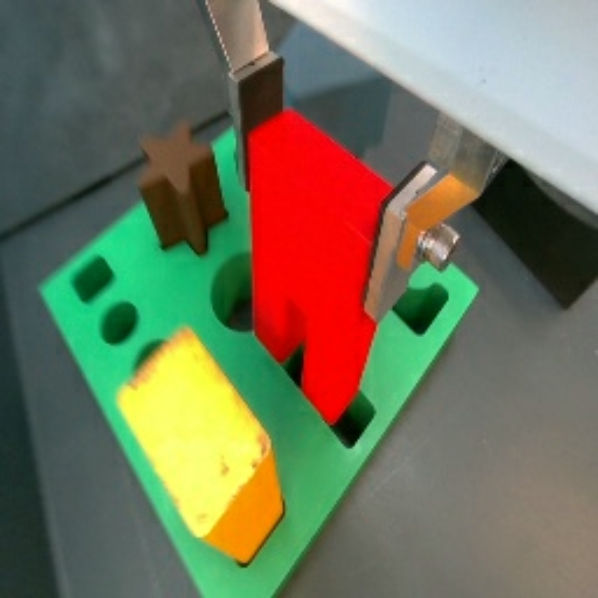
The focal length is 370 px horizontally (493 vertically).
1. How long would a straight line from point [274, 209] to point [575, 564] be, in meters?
around 0.261 m
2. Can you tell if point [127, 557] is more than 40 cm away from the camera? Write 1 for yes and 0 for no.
0
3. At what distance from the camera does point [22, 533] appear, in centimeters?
around 23.0 cm
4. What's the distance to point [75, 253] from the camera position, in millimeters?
around 347 mm
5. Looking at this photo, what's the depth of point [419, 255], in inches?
around 4.2 in
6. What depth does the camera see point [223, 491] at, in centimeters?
around 11.2 cm
